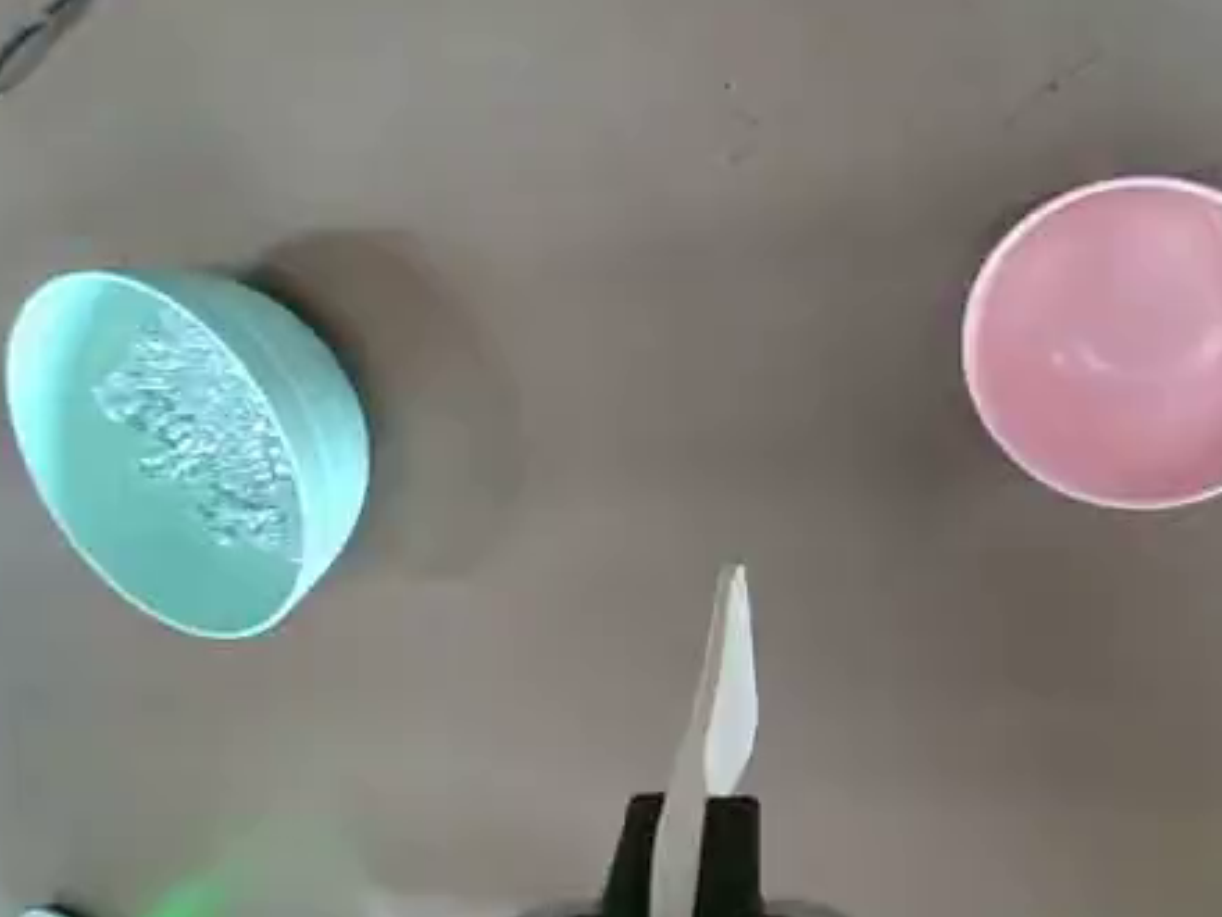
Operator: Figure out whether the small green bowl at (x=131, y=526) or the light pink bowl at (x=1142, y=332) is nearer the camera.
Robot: The light pink bowl
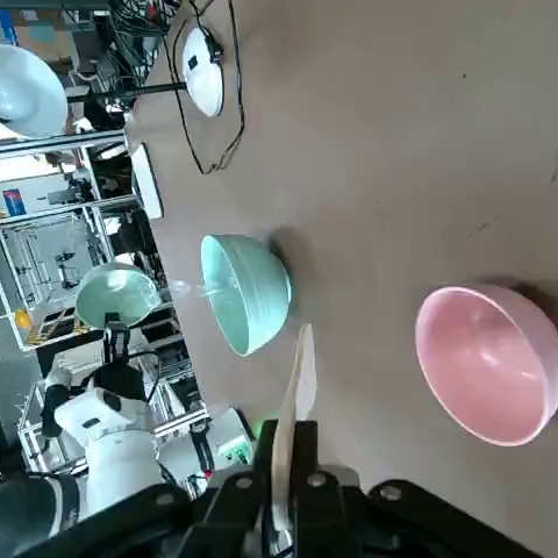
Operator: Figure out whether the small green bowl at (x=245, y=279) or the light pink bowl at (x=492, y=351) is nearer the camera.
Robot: The light pink bowl
